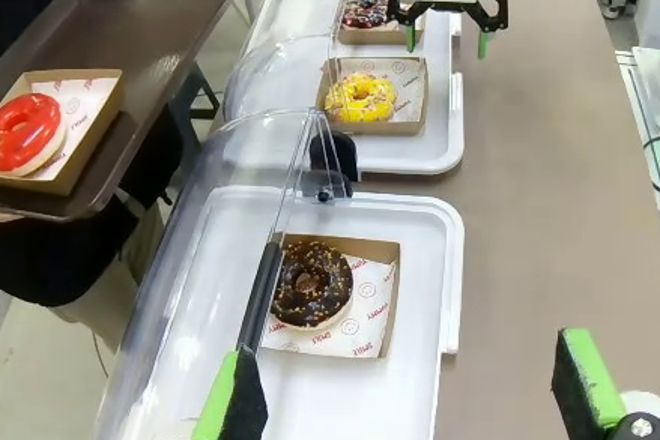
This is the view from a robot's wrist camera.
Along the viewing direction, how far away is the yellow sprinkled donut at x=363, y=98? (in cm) about 70.8 cm
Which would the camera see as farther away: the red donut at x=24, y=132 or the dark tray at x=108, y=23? the dark tray
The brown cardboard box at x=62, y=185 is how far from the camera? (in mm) about 378 mm
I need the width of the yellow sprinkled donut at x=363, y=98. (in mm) about 89 mm
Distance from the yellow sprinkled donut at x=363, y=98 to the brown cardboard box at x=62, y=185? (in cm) about 42.0 cm
